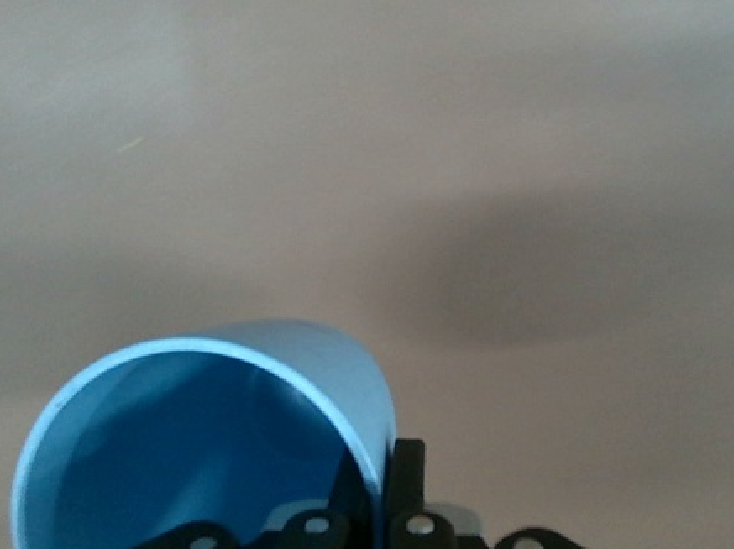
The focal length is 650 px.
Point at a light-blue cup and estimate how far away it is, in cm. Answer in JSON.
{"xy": [230, 423], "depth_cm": 21.1}
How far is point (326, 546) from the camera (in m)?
0.114
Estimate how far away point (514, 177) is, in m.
0.336
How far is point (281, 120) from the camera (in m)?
0.322
